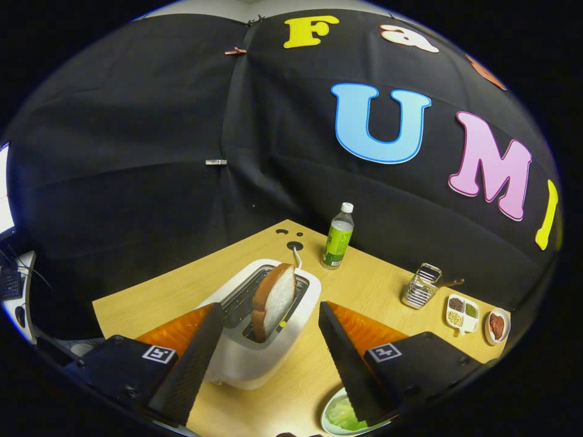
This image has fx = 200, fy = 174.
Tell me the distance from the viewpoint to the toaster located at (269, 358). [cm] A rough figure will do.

15 cm, roughly.

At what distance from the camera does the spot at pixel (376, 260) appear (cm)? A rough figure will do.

Approximately 61 cm.

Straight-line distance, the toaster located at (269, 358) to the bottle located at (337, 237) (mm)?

Best guess: 399 mm.

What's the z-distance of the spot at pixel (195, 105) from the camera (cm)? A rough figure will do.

Looks like 59 cm.

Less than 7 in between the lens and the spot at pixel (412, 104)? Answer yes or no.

no

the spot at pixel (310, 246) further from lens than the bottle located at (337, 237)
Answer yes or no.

yes

